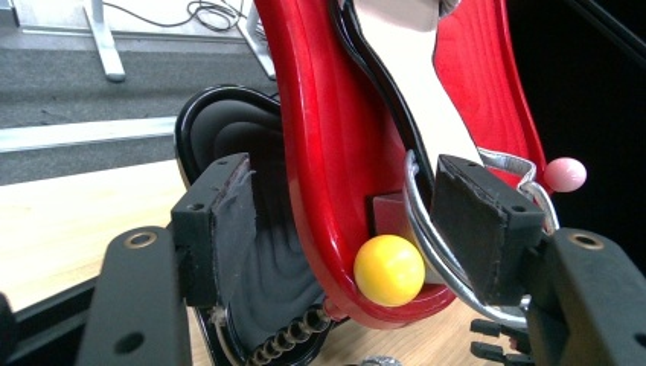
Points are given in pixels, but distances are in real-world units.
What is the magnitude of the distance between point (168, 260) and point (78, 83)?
153.8 centimetres

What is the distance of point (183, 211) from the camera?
0.074 metres

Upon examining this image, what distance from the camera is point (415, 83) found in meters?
0.170

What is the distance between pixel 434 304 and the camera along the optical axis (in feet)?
0.589

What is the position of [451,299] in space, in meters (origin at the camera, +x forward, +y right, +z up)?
(0.184, 0.072, -0.065)

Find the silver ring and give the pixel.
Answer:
(425, 235)

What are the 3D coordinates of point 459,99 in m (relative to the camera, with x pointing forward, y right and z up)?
(0.251, 0.104, 0.064)

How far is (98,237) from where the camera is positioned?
0.413m

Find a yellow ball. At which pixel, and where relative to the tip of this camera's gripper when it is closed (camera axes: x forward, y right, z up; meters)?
(389,269), offset (0.032, 0.023, -0.041)

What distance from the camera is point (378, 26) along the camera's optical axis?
181mm

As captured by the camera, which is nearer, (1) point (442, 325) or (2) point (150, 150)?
(1) point (442, 325)

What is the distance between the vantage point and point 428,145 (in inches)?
6.04

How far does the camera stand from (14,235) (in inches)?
14.82

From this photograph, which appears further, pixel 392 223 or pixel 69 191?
pixel 69 191

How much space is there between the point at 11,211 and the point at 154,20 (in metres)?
1.575

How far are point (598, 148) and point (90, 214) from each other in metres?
1.202

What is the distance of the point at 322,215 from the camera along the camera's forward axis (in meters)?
0.156

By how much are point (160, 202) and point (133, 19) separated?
1.522 m

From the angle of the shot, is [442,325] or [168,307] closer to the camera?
[168,307]
